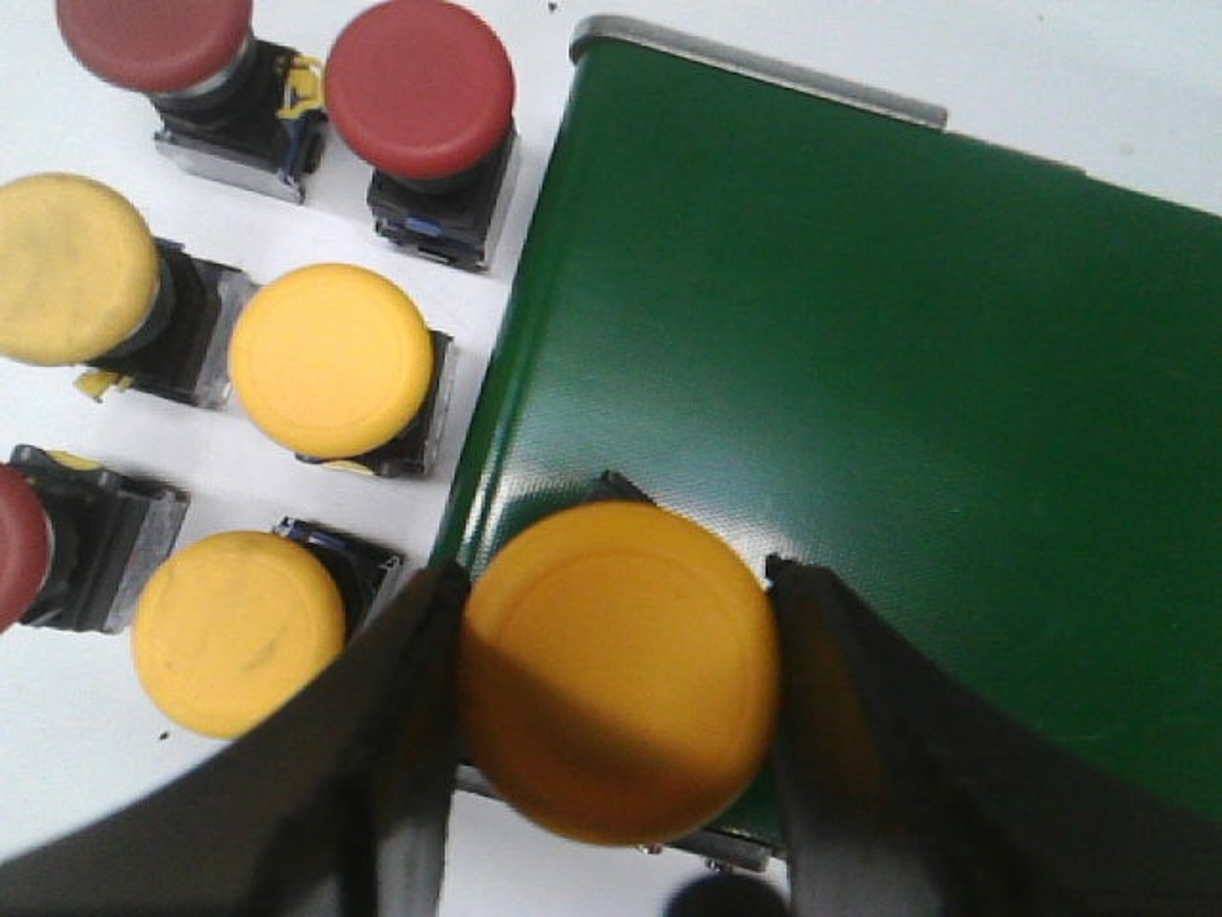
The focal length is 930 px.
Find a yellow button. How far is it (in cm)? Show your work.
Position in the image: (621, 663)
Opposite edges: (619, 503), (619, 843)
Size in the image = 843 - 503 = 340 px
Actual size ~ 3.9 cm
Distance from the camera = focal length * actual size / size in the image = 930 * 3.9 / 340 = 10.7 cm
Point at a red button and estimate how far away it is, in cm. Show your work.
Position in the image: (417, 67)
Opposite edges: (325, 89), (514, 89)
Size in the image = 514 - 325 = 189 px
Actual size ~ 3.7 cm
Distance from the camera = focal length * actual size / size in the image = 930 * 3.7 / 189 = 18.2 cm
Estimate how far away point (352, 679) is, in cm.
9.1
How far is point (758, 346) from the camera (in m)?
0.19
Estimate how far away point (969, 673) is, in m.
0.19
